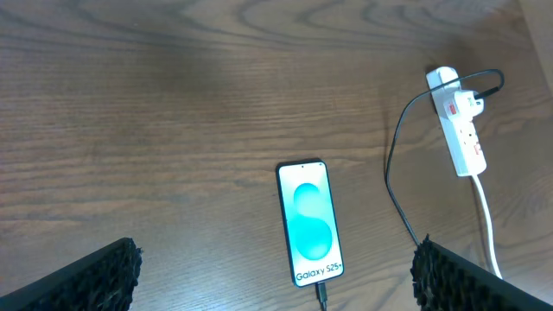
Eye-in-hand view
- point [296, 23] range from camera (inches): 17.4
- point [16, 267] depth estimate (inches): 10.2
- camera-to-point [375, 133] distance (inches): 18.1
